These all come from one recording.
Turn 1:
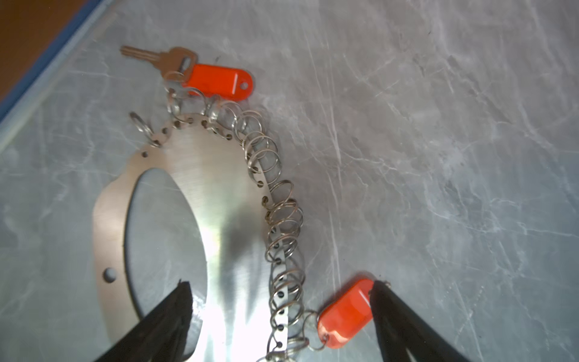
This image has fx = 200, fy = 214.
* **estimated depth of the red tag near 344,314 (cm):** 13.0
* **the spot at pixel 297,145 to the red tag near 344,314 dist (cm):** 10.7
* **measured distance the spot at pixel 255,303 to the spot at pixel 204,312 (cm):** 3.4
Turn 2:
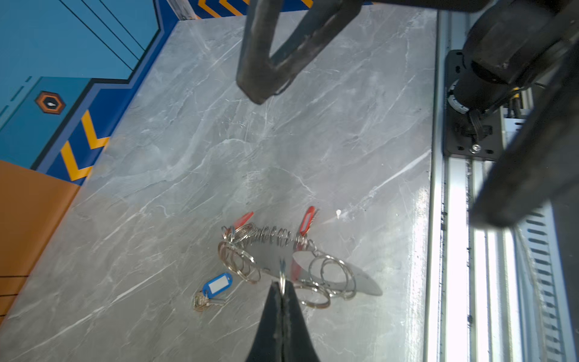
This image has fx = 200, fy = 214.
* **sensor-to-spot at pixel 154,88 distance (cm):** 55.1
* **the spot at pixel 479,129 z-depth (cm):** 29.7
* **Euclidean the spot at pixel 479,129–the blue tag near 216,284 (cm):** 45.5
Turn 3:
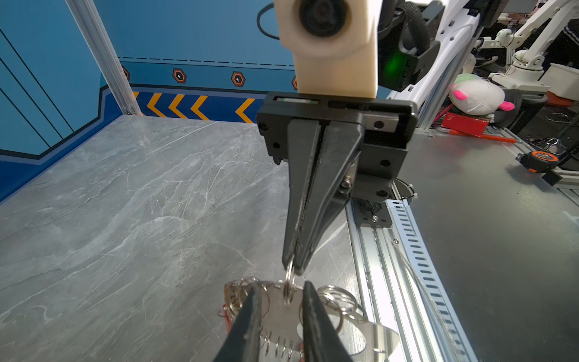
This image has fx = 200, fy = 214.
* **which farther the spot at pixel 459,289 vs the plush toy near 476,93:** plush toy near 476,93
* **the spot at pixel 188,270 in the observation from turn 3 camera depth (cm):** 32.8
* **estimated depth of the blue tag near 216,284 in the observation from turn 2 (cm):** 32.3
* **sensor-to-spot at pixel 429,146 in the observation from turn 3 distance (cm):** 59.1
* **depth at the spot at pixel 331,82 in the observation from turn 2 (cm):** 41.4
